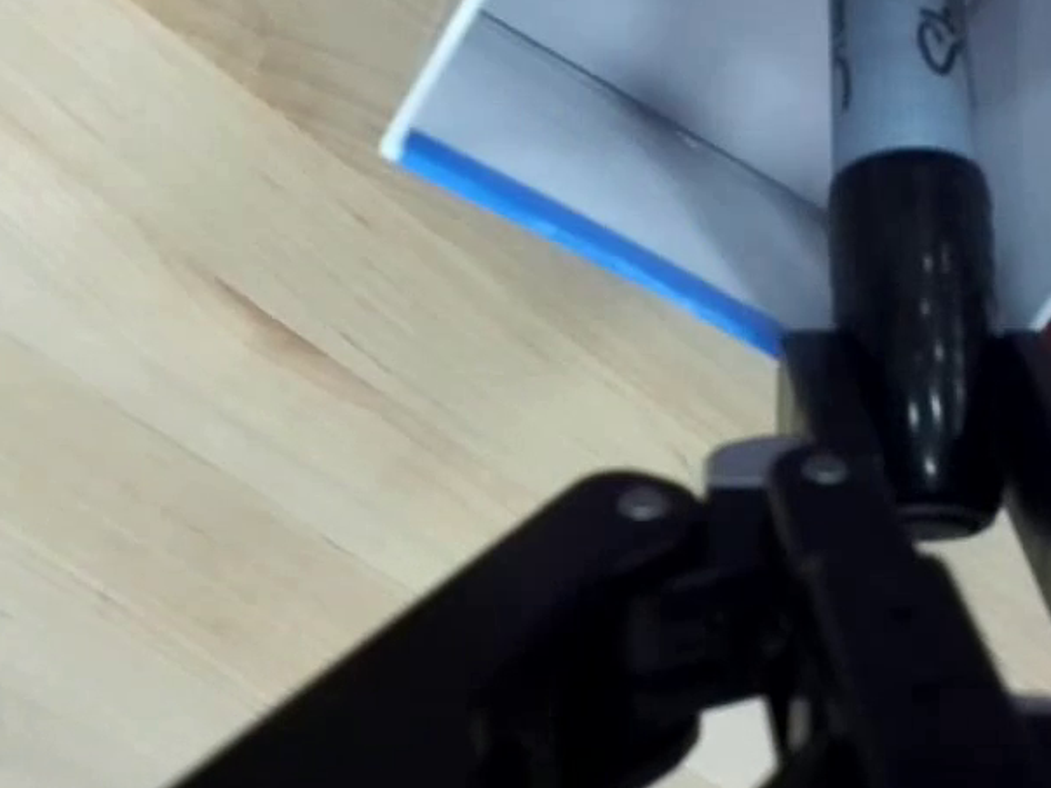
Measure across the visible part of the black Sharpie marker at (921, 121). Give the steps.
True size ≈ 2.0 cm
Endpoints: (833, 123), (973, 121)
Size in the image = √((973 − 833)² + (123 − 121)²) = 140 px
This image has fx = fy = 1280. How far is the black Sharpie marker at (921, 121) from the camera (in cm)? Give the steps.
Depth = focal length × true size ÷ size in the image = 1280 × 2.0 ÷ 140 = 18.3 cm
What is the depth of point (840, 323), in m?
0.171
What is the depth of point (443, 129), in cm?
17.2
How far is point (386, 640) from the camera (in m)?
0.100
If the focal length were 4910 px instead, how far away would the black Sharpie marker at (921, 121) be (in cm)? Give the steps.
Depth = focal length × true size ÷ size in the image = 4910 × 2.0 ÷ 140 = 70.1 cm
